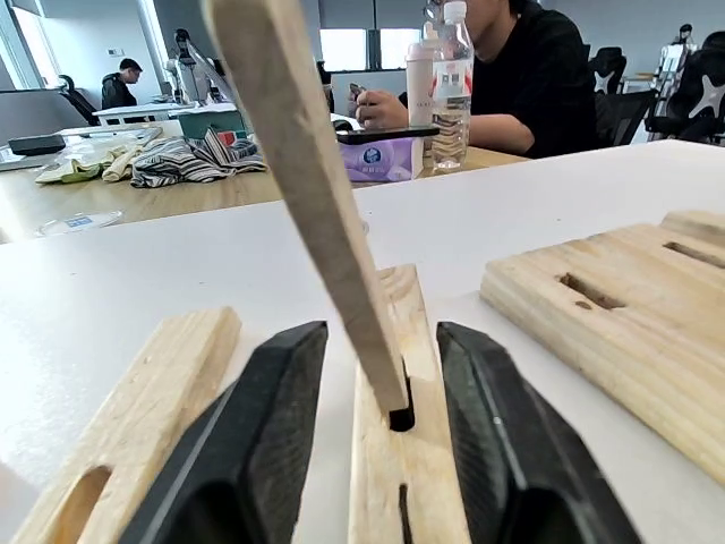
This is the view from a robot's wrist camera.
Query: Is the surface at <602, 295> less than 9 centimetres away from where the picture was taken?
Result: no
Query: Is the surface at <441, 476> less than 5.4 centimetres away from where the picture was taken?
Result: no
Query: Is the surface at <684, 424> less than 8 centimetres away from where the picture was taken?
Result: no
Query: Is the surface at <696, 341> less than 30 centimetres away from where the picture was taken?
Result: yes
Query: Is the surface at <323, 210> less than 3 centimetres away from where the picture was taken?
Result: no
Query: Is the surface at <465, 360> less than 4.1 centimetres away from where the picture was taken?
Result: no
